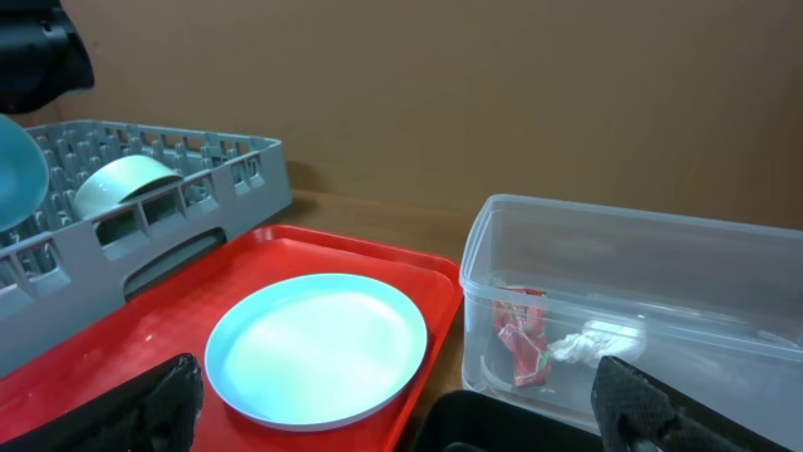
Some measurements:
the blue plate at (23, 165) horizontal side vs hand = Left.
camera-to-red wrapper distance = 11 inches.
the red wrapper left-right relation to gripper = Right.
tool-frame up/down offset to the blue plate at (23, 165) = Down by 1 inch.
